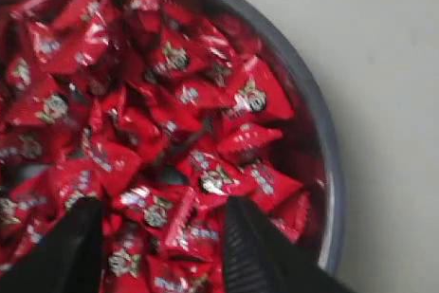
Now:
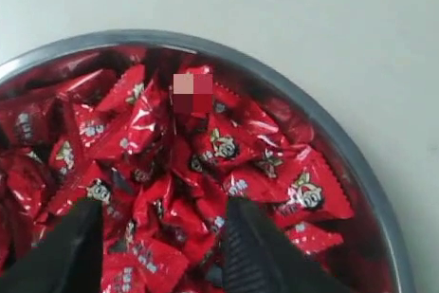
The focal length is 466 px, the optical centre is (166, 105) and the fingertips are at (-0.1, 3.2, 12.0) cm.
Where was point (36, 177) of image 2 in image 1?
out of view
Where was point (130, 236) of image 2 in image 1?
[86, 141]
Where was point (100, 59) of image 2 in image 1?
out of view
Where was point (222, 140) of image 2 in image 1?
[174, 54]
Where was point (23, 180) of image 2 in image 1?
out of view
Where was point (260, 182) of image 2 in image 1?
[210, 90]
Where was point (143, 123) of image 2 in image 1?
[97, 40]
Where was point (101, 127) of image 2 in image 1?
[57, 44]
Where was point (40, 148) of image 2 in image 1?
out of view
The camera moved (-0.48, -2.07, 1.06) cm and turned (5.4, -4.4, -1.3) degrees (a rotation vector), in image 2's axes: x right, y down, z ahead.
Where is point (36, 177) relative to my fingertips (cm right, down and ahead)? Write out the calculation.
Match in image 1: out of view, so can't triangulate
Estimated depth ≈ 21.6 cm
Right of the camera = (x − centre x) × depth ÷ focal length = (36 − 166) × 21.6 ÷ 466 = -6.0 cm
Down from the camera = (y − centre y) × depth ÷ focal length = (177 − 105) × 21.6 ÷ 466 = 3.3 cm
Offset = (right, down, depth) − fingertips = (-6.0, 3.3, 21.6) − (-0.1, 3.2, 12.0) = (-5.9, 0.1, 9.6) cm
Between the fingers? no
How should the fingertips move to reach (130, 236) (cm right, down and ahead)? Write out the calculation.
Match in image 1: (86, 141)
Lens distortion: small
Without the rotation = (86, 141) rotated by (-5.4, 4.4, 1.3) degrees = (120, 184)
Shift in y = 184 − 236 = -52 px
Pixels from centre = 184 − 105 = 79 px
Depth = (focal length × move down − pixels from centre × move ahead) ÷ shift = (466 × (-2.07) − 79 × 1.06) ÷ (-52) = (-964.62 − 83.74) ÷ (-52) = -1048.36 ÷ (-52) = 20.2 cm
Right of the camera = (x − centre x) × depth ÷ focal length = (130 − 166) × 20.2 ÷ 466 = -1.6 cm
Down from the camera = (y − centre y) × depth ÷ focal length = (236 − 105) × 20.2 ÷ 466 = 5.7 cm
Offset = (right, down, depth) − fingertips = (-1.6, 5.7, 20.2) − (-0.1, 3.2, 12.0) = (-1.5, 2.5, 8.2) cm
Between the fingers? no
